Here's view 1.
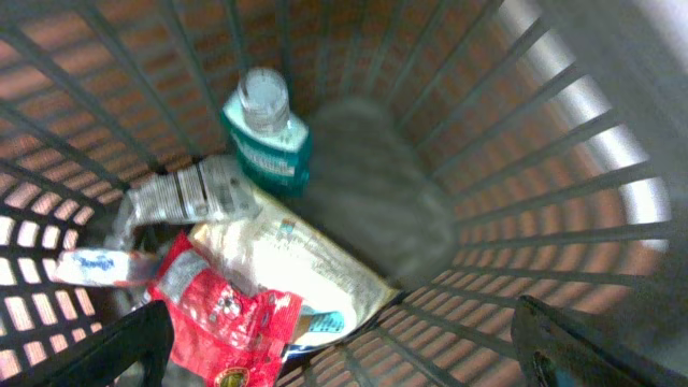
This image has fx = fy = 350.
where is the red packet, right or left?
left
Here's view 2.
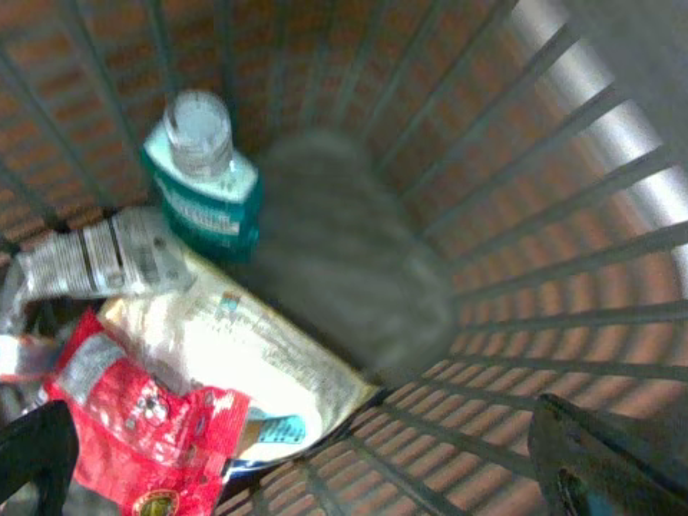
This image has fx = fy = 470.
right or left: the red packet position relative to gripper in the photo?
left
